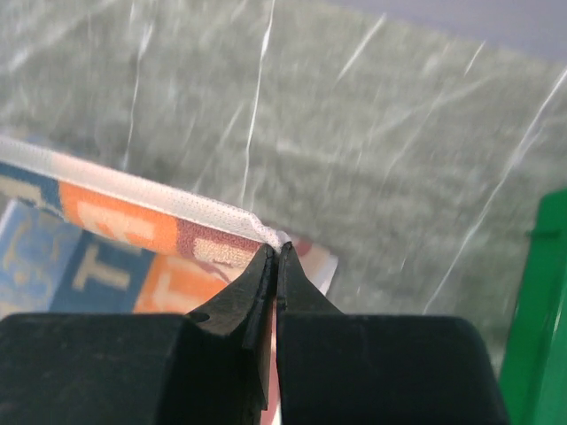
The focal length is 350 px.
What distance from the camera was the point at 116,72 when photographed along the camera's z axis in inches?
11.11

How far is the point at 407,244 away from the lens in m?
0.260

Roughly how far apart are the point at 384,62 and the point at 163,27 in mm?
183

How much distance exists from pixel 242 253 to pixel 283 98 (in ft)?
0.538

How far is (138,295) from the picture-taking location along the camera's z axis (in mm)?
263

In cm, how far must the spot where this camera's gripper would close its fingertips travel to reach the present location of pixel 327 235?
11.9

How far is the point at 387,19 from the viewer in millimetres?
278

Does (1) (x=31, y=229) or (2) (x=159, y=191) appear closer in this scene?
(2) (x=159, y=191)

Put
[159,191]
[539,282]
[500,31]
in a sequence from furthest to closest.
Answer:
[500,31] > [539,282] > [159,191]

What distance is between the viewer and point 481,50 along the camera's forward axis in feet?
0.895

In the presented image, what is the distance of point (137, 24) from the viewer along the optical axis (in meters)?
0.286

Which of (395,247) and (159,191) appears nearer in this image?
(159,191)

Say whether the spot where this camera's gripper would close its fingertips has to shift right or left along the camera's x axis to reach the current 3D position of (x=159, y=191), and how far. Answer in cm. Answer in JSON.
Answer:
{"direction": "left", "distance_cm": 4.9}

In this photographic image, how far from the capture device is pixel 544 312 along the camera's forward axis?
0.697 feet

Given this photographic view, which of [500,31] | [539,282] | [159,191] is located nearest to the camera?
[159,191]

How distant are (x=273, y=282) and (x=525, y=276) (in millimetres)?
229

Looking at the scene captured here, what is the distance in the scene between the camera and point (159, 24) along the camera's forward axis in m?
0.285

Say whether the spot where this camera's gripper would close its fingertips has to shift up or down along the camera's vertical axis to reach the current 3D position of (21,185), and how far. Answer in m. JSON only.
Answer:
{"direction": "up", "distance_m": 0.030}

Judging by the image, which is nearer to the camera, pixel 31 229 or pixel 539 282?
pixel 539 282

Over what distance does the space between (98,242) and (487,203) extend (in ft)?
0.984

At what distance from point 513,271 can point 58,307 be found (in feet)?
1.127

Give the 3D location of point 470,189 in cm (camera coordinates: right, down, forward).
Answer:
(13.7, -1.7, 26.3)

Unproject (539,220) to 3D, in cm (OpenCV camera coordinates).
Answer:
(18.3, 0.7, 25.3)

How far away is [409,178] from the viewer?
0.265 metres

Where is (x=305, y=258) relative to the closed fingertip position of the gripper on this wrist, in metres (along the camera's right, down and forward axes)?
(0.016, 0.017, 0.111)

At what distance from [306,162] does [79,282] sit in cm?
19.8

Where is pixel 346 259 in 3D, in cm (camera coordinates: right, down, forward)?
(4.2, 3.6, 26.1)
